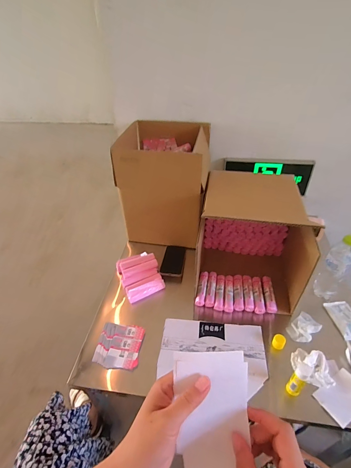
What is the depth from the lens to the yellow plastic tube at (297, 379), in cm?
59.6
